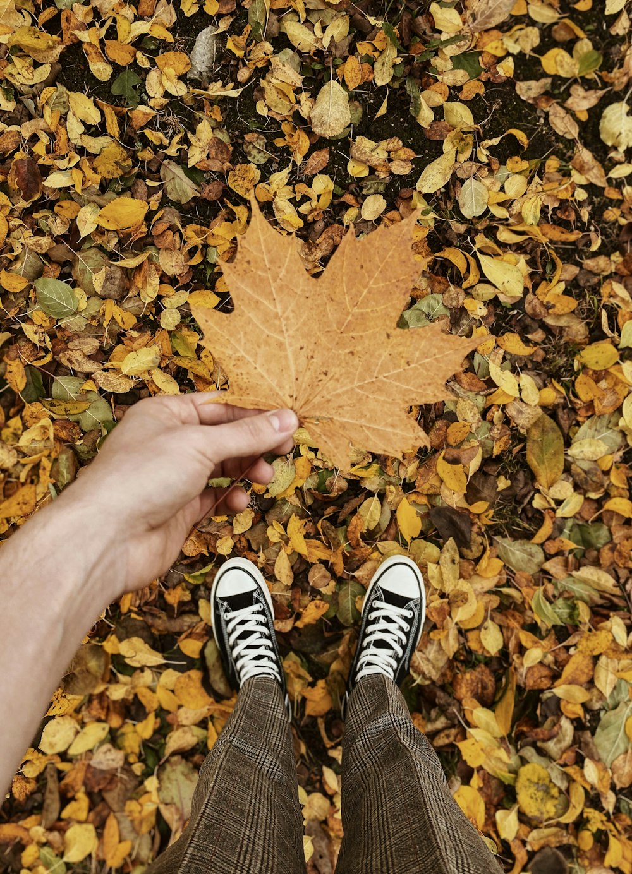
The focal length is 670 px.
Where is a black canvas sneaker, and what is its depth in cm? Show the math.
Location: (388, 623)
Opposite edges: (342, 716), (409, 559)
Size in the image = √((409 - 342)² + (716 - 559)²) = 171 px
True size ≈ 22.5 cm
Distance = focal length · true size / size in the image = 670 · 22.5 / 171 = 88.2 cm
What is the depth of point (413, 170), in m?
0.881
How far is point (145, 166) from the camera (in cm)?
87.1
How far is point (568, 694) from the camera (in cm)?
88.6
